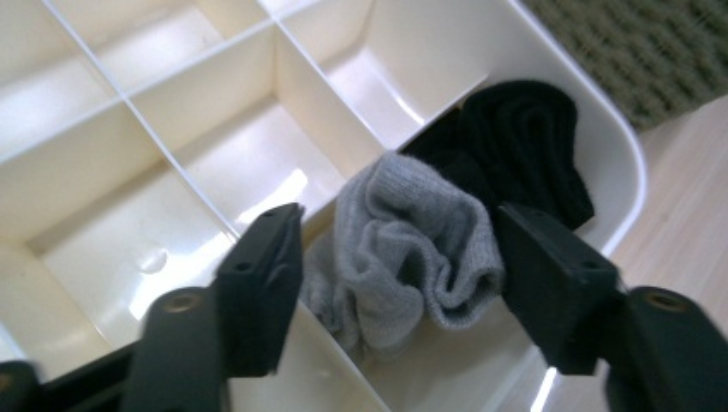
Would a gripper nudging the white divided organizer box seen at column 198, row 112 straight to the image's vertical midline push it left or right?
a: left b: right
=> b: right
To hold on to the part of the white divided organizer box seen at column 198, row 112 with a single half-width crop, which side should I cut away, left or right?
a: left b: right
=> b: right
